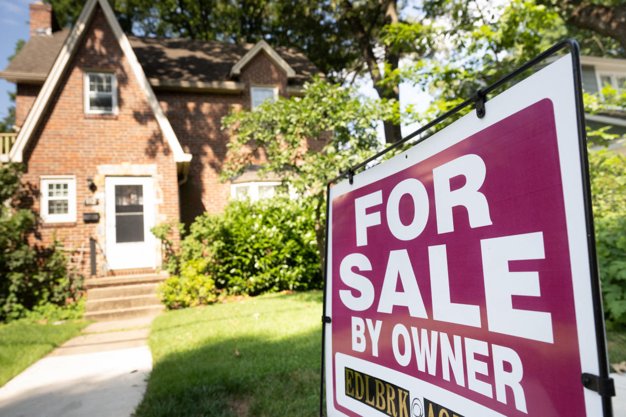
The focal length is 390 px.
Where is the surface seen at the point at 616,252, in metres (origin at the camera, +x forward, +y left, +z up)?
(5.20, -4.08, -0.59)

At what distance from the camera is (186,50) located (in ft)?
53.0

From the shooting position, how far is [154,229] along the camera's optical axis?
10234 mm

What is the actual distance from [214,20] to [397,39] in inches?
682

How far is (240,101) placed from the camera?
1407cm

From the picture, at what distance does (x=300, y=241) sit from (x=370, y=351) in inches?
352

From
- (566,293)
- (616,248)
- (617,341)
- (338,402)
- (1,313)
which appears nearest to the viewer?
(566,293)

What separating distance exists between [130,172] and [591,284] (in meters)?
11.4

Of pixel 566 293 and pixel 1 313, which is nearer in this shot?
pixel 566 293

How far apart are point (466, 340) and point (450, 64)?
7319 mm

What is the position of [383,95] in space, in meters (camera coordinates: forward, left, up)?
(11.28, -2.07, 3.29)

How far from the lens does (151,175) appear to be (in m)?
10.9

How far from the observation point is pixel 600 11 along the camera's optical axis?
357 inches

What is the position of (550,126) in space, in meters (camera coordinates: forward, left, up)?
(1.08, -0.67, 0.23)

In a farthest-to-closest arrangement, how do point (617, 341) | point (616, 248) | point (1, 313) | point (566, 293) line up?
point (1, 313) → point (616, 248) → point (617, 341) → point (566, 293)

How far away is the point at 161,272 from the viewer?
32.9 ft

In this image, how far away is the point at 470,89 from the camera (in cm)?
854

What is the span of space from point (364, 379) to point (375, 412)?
5.5 inches

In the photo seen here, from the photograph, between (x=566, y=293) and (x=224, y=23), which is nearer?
(x=566, y=293)

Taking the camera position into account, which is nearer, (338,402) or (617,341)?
(338,402)

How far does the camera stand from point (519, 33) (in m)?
7.67

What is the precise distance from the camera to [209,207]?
43.1ft

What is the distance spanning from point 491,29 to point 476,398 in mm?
8347
